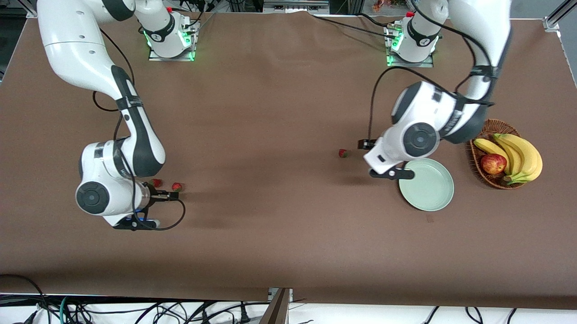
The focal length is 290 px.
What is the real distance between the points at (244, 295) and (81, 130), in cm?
89.5
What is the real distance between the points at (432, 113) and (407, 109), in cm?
4.9
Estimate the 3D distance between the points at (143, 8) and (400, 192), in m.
1.119
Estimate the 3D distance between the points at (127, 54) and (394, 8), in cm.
188.5
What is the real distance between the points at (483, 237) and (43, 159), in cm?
163.0
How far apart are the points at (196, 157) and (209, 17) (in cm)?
67.2
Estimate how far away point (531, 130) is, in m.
1.150
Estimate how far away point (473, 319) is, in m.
0.947
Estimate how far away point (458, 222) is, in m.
1.039
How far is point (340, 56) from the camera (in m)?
1.257
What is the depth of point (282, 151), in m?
1.124
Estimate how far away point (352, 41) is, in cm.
128.8
